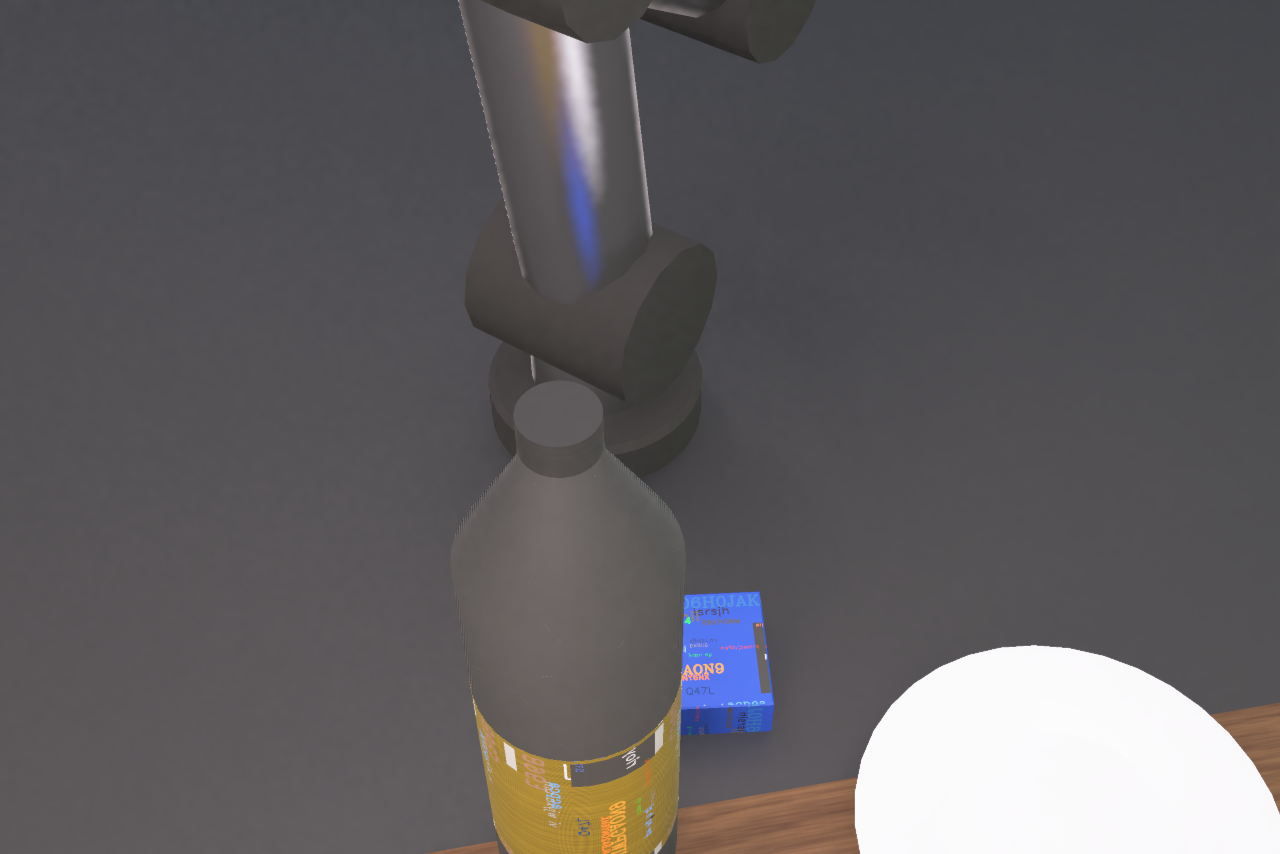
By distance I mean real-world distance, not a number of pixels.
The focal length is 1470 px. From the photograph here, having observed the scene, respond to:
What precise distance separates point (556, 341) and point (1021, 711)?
314mm

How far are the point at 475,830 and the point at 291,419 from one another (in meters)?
0.304

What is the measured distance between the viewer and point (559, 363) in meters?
0.821

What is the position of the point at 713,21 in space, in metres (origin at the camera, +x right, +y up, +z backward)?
(0.043, 0.235, -0.855)

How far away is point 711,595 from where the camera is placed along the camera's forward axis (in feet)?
2.587

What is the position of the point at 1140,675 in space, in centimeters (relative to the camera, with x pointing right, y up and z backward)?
(26.0, -12.9, -76.7)

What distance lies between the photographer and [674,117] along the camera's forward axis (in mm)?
1111

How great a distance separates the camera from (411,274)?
39.27 inches

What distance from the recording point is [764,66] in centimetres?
115.4

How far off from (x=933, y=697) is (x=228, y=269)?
0.552 metres

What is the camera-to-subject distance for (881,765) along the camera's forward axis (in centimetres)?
73.5

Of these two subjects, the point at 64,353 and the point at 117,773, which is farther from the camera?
the point at 64,353

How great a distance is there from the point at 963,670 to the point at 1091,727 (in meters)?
0.070

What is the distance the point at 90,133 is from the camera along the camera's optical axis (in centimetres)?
110.2

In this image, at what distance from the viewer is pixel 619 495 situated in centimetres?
51.5

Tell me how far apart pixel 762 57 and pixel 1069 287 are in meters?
0.271

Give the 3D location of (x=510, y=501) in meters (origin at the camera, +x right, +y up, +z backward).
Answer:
(-0.045, -0.026, -0.512)

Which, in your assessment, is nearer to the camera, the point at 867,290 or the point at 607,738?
the point at 607,738

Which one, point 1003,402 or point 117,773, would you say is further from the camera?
point 1003,402

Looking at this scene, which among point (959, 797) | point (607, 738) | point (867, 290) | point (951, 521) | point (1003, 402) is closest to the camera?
point (607, 738)

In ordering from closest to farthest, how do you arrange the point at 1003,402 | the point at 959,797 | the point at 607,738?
the point at 607,738 → the point at 959,797 → the point at 1003,402

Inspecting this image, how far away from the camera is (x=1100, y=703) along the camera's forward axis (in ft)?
2.498

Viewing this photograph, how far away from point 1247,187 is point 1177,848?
53.5cm
